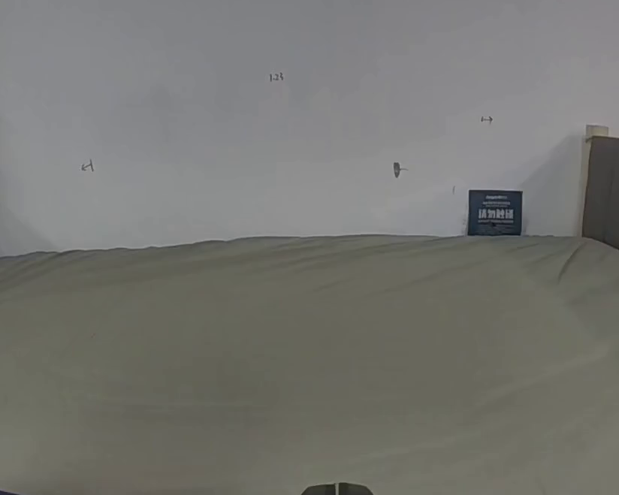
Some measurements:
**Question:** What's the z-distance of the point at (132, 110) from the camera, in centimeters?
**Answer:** Looks like 124 centimeters.

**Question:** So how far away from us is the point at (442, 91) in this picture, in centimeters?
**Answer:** 116 centimeters.

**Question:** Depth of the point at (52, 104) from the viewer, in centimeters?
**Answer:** The camera is 124 centimeters from the point at (52, 104).

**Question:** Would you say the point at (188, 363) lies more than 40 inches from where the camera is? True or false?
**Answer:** false

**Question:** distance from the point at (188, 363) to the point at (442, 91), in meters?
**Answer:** 1.02 meters

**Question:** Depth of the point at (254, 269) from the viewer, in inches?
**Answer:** It's 36 inches away.

